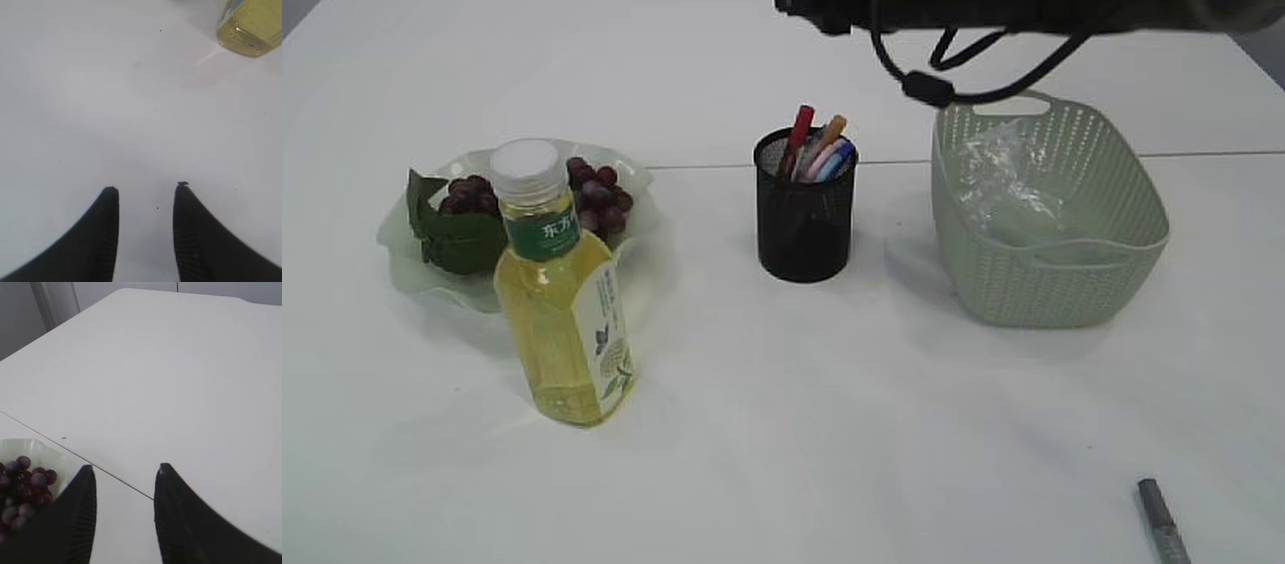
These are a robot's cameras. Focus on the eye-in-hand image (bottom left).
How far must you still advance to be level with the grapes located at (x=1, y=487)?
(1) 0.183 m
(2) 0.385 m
1
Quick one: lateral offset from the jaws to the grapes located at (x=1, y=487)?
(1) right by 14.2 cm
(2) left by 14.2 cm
2
